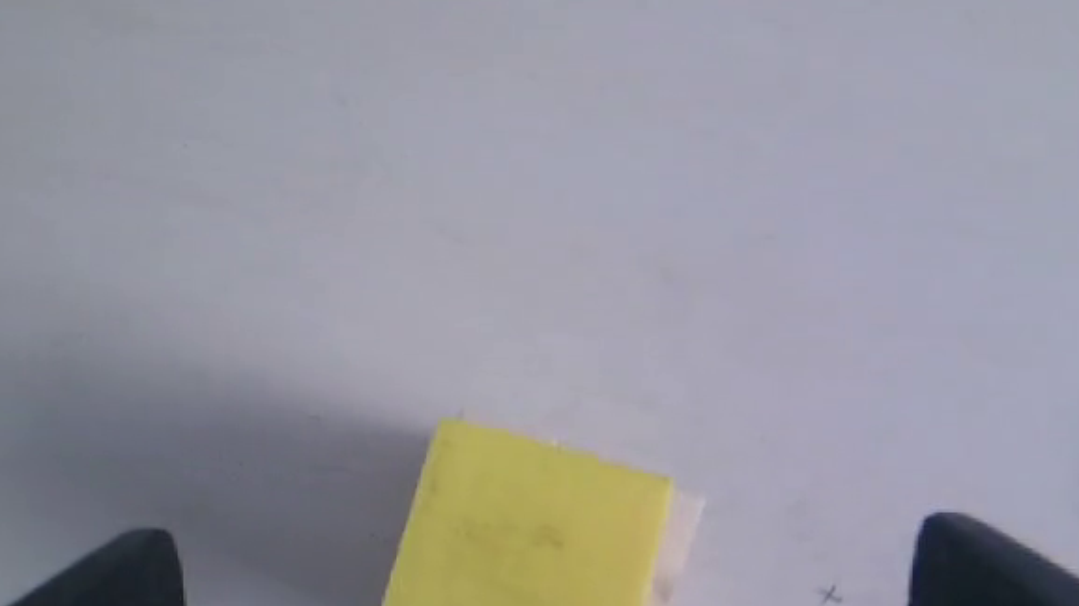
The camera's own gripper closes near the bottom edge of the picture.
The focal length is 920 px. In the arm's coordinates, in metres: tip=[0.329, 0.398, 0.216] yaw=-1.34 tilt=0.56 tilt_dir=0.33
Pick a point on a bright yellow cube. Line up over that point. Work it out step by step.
Bright yellow cube: at (515, 601)
Going straight down, the gripper lands at: (560, 557)
Offset right in the picture ≈ -0.011 m
Offset up in the picture ≈ -0.010 m
Picture right, in the arm's axes = (cos(yaw), sin(yaw)) = (cos(-1.34), sin(-1.34)) = (0.229, -0.973)
Picture up, in the arm's axes = (-sin(yaw), cos(yaw)) = (0.973, 0.229)
Move = offset right * picture right + offset up * picture up = -0.011 * (0.229, -0.973) + (-0.010) * (0.973, 0.229) = (-0.012, 0.008) m
New position = tip + move = (0.329, 0.398) + (-0.012, 0.008) = (0.317, 0.406) m
Length of the move = sqrt((-0.012)^2 + 0.008^2) = 0.014 m
Already lined up (within 0.02 m)? 0.014 < 0.02, so yes
